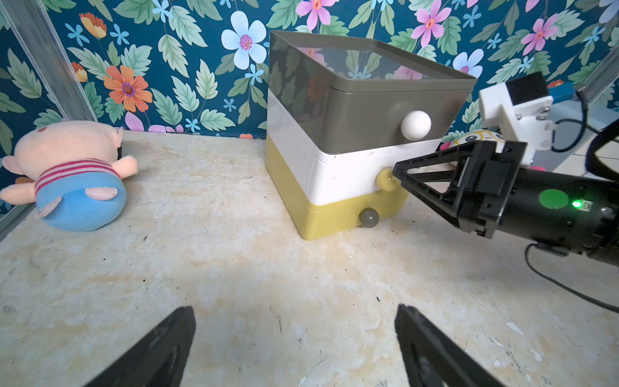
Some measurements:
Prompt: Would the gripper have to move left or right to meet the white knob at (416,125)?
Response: right

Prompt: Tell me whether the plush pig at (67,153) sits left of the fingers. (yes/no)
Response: yes

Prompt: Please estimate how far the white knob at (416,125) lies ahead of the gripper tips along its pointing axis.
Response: 173 mm

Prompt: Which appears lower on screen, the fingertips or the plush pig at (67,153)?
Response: the fingertips

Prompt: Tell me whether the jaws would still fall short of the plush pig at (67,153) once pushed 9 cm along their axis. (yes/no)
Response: yes

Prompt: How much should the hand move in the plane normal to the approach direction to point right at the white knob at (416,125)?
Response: right: 124 mm / up: 46 mm

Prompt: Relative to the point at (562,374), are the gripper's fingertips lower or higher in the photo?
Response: higher

